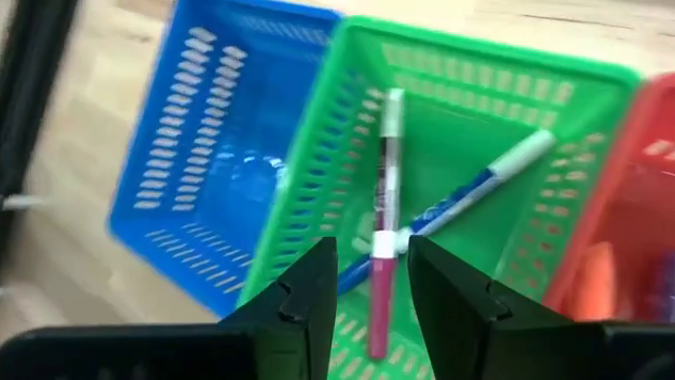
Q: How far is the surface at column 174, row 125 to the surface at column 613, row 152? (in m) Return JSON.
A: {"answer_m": 0.222}
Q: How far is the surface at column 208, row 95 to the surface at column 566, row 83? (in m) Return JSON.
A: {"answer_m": 0.200}
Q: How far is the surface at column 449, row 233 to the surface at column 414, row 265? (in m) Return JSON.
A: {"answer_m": 0.089}
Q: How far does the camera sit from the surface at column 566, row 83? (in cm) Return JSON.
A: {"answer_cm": 11.9}
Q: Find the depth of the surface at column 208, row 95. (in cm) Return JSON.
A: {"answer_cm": 22.9}
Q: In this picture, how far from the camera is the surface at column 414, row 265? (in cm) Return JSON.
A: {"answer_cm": 9.6}
